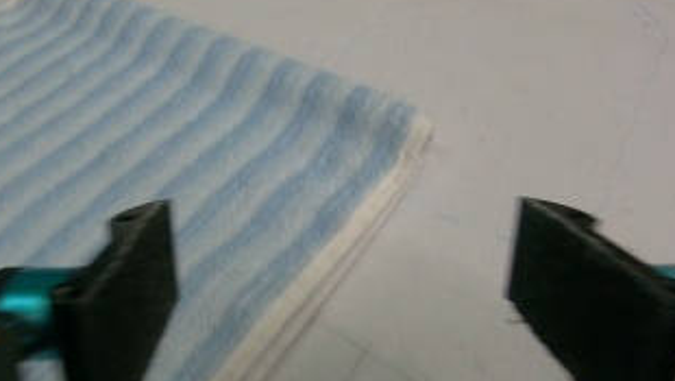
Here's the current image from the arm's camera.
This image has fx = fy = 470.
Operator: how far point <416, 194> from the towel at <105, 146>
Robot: Point <416, 194> and the towel at <105, 146> are 0.132 meters apart.
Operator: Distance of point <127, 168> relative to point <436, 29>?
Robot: distance from point <436, 29> to point <127, 168> is roughly 0.166 meters
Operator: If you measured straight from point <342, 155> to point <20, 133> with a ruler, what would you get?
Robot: The straight-line distance between point <342, 155> and point <20, 133> is 0.146 meters.
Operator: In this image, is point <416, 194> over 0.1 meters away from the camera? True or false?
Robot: true
